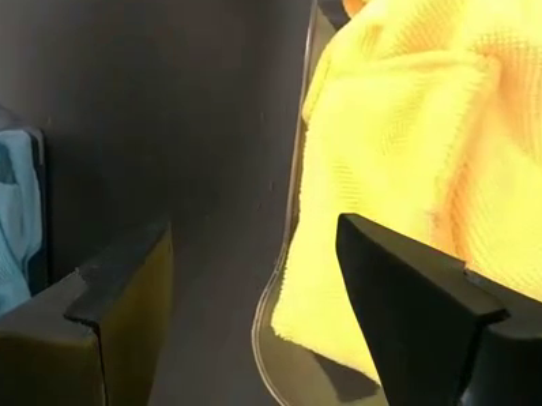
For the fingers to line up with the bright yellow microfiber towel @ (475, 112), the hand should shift 66 millimetres to the right.
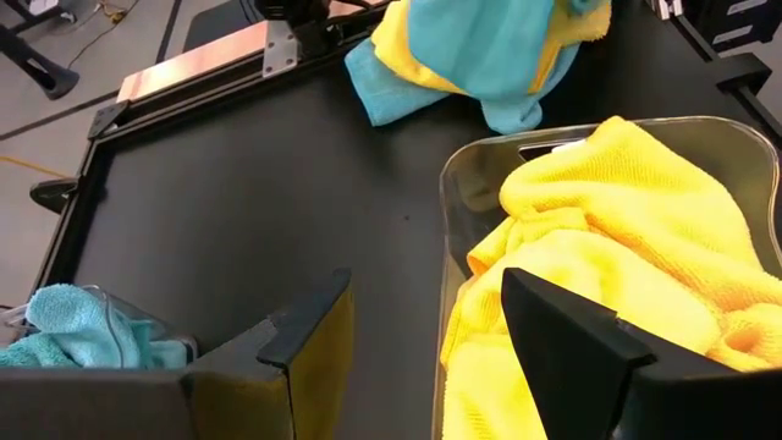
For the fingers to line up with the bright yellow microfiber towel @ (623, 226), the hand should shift 101 millimetres to the right.
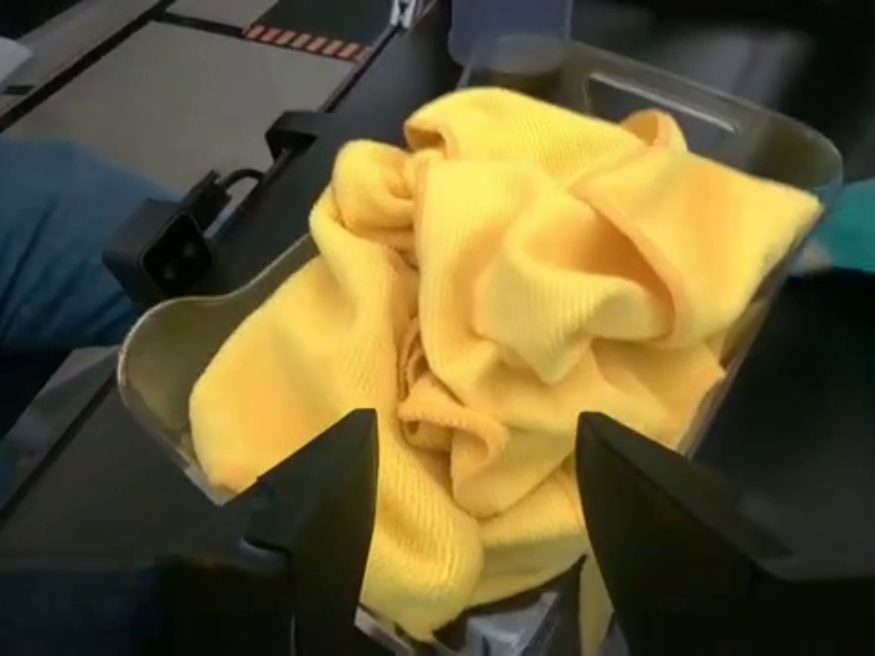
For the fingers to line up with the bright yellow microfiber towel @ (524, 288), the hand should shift 16 millimetres to the right.
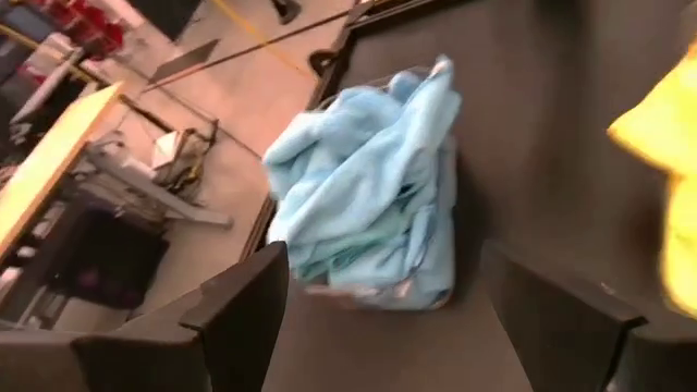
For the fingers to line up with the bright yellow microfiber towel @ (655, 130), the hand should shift 188 millimetres to the right.
